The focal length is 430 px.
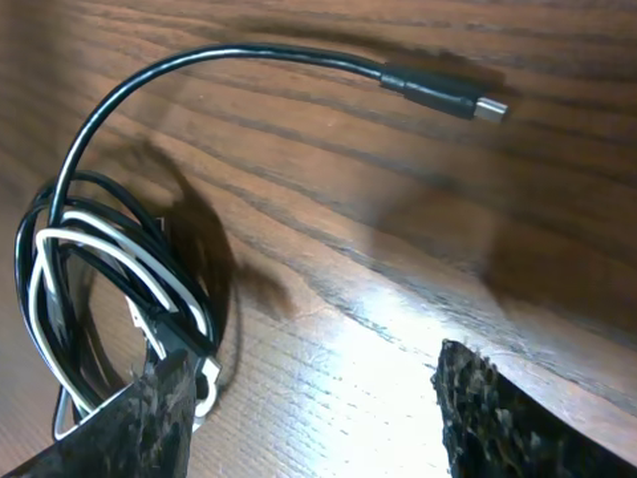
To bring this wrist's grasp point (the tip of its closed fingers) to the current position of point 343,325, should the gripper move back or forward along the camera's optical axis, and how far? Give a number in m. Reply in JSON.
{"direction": "forward", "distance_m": 0.044}

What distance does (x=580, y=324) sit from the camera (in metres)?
0.106

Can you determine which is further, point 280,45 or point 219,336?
point 219,336

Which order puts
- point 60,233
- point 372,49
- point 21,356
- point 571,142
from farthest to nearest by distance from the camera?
point 21,356 > point 60,233 > point 372,49 > point 571,142

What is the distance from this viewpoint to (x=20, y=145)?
22.7 centimetres

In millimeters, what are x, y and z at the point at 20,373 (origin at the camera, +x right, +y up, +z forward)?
(-181, -82, 254)

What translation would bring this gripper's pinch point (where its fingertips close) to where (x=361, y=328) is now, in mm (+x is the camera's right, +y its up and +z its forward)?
(17, 6, 41)

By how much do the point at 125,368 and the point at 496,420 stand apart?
18.2 centimetres

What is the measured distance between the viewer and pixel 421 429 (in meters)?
0.130

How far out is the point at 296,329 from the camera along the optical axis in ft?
0.487

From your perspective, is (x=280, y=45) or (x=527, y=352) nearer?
(x=527, y=352)

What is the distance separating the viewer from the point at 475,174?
4.53 inches

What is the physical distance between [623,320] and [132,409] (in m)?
0.107

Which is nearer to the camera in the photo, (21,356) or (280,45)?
(280,45)

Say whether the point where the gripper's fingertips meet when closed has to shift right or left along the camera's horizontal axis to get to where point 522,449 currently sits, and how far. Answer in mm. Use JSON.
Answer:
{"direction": "right", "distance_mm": 31}

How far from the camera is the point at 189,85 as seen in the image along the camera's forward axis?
6.38 inches

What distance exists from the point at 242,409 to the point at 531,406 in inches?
4.81

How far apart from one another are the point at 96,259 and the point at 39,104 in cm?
11.0

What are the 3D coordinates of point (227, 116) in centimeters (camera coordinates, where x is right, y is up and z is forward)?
(-3.3, 4.4, 15.4)

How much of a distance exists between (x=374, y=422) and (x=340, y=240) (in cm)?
5.9

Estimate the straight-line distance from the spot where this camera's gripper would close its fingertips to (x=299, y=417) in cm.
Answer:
6.4

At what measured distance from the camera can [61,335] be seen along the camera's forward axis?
0.200 metres

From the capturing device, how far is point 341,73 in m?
0.131

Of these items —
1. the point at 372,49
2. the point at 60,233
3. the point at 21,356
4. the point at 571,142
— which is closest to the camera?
the point at 571,142

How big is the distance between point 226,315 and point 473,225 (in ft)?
0.316

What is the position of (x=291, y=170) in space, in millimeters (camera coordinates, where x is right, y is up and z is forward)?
(-9, 23, 143)

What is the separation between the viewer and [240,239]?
0.514 feet
